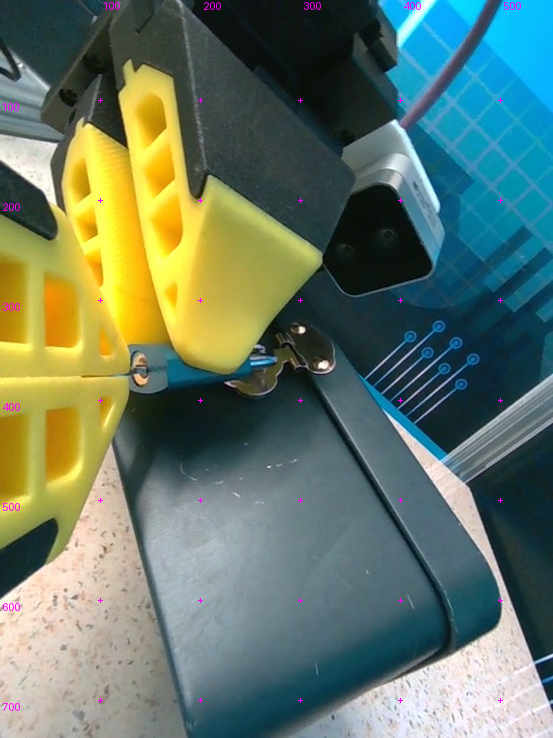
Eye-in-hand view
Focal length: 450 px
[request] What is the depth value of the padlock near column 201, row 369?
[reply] Estimated at 103 mm.
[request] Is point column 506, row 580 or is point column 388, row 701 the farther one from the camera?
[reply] point column 506, row 580
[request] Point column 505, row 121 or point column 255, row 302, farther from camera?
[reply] I think point column 505, row 121.
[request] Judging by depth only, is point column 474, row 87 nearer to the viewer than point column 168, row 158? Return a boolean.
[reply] false
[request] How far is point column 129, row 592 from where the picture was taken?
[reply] 199 mm or so.
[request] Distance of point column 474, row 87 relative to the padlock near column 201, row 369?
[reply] About 633 mm.
